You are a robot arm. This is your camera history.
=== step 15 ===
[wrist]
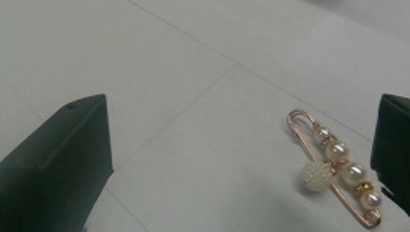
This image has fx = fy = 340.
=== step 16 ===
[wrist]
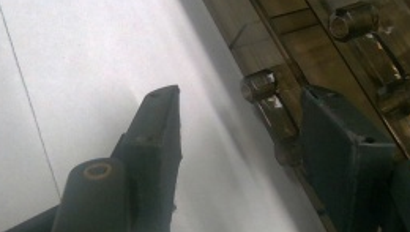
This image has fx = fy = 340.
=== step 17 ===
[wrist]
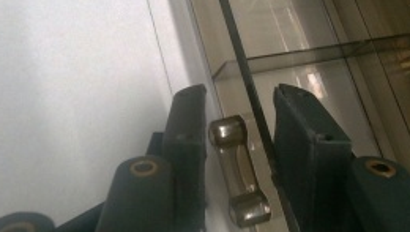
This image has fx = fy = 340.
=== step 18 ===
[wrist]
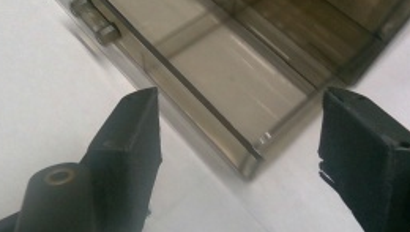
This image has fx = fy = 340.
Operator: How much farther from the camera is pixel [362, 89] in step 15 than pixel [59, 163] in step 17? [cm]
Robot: 5.7 cm
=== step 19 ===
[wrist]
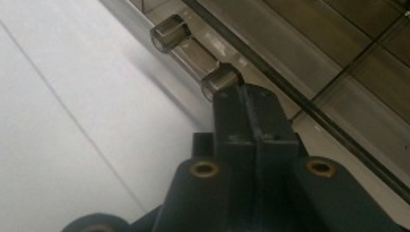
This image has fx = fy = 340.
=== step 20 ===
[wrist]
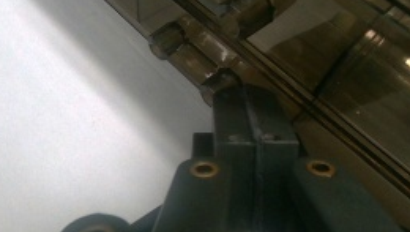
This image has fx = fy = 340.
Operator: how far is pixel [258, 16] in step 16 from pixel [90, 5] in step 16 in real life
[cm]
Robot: Approx. 6.6 cm
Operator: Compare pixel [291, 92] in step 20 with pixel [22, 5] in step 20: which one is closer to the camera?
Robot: Pixel [291, 92] in step 20
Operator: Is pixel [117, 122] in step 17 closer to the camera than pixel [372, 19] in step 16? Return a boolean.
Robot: False
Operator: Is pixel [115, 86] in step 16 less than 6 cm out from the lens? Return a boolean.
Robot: False
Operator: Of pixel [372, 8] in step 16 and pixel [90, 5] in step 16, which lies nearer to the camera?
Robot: Pixel [372, 8] in step 16
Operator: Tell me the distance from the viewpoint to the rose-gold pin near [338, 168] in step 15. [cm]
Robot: Approx. 14.2 cm
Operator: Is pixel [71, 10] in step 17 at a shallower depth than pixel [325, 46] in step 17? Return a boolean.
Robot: True
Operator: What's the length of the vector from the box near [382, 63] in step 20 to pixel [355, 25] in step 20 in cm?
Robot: Approx. 0.9 cm
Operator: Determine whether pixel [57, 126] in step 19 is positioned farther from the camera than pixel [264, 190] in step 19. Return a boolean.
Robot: True
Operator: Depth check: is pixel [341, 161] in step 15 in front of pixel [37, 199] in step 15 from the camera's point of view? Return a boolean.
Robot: False
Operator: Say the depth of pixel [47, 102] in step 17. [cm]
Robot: Approx. 11.5 cm
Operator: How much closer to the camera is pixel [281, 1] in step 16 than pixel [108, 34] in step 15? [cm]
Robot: 8.8 cm
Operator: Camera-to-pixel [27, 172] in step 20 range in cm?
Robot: Approx. 10.9 cm
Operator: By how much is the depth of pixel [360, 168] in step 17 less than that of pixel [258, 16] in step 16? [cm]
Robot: 4.9 cm
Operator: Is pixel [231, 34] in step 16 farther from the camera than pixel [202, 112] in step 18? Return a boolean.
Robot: False
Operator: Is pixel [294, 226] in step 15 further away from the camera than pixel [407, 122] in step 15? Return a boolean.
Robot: True
